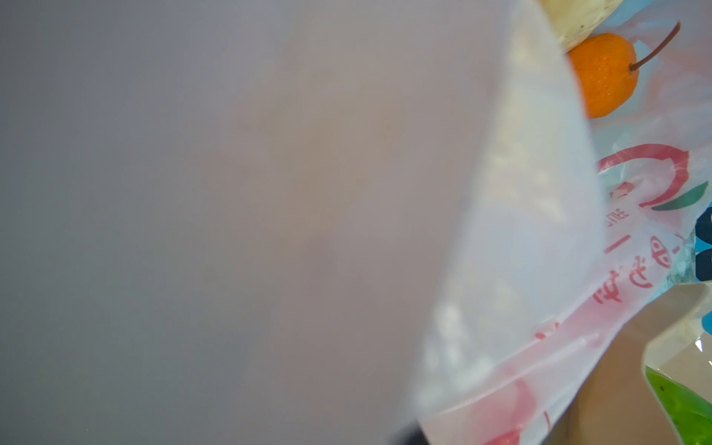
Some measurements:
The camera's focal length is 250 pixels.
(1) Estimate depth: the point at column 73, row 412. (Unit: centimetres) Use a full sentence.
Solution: Relative to the camera, the point at column 73, row 412 sits at a depth of 6.6 centimetres.
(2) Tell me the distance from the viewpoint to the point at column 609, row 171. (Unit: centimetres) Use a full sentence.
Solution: In this image, the depth of the point at column 609, row 171 is roughly 17.9 centimetres.
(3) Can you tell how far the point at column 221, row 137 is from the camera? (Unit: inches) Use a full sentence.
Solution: The camera is separated from the point at column 221, row 137 by 3.3 inches.
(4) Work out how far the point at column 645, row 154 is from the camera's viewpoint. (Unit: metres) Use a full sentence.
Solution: The estimated depth of the point at column 645, row 154 from the camera is 0.170 metres.
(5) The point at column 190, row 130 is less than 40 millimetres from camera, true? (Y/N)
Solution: N.
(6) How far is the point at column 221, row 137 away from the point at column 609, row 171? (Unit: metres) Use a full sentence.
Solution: Measured in 3D, the distance from the point at column 221, row 137 to the point at column 609, row 171 is 0.243 metres.
